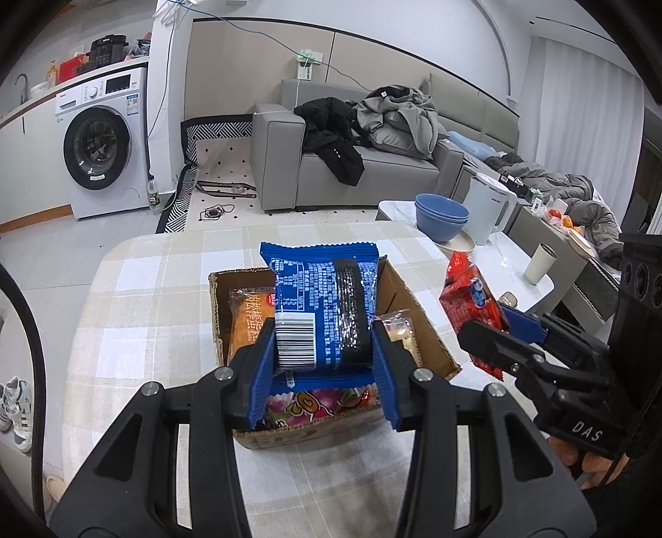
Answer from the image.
Which object has the greater depth, the spot at pixel (443, 358) or the spot at pixel (206, 285)? Answer: The spot at pixel (206, 285).
What's the camera's distance to the spot at pixel (360, 462) (cm)? Answer: 23.2 cm.
Find out if the spot at pixel (371, 260) is farther than 30 cm from the camera
True or false? Answer: False.
From where this photo was taken, how far away is the spot at pixel (299, 371) (cm)? Answer: 10.7 cm.
What's the distance between the spot at pixel (206, 285) and the spot at pixel (440, 236) (cm)? Answer: 72.3 cm.
Estimate depth: the spot at pixel (440, 236). Answer in cm. Answer: 79.8 cm.
Need depth of the spot at pixel (332, 348) from the camera. Answer in cm. Answer: 10.8 cm.
